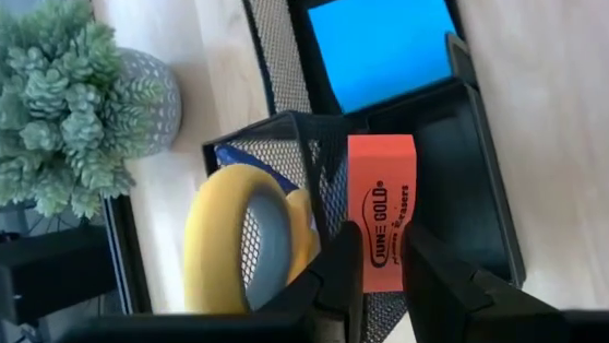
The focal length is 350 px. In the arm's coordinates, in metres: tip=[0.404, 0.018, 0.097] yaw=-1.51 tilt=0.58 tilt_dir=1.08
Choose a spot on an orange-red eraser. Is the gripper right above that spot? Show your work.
Orange-red eraser: at (381, 209)
Going straight down, the gripper lands at: (377, 234)
Gap right in the image ≈ 0.004 m
Gap up in the image ≈ 0.009 m
Image right, in the arm's axes = (cos(yaw), sin(yaw)) = (cos(-1.51), sin(-1.51)) = (0.061, -0.998)
Image up, in the arm's axes = (-sin(yaw), cos(yaw)) = (0.998, 0.061)
Move = gap right × image right + gap up × image up = 0.004 × (0.061, -0.998) + 0.009 × (0.998, 0.061) = (0.009, -0.003) m
New position = tip + move = (0.404, 0.018) + (0.009, -0.003) = (0.413, 0.015) m
Length of the move = √(0.009² + (-0.003)²) = 0.009 m
Lined up (within 0.02 m)? 0.009 < 0.02, so yes
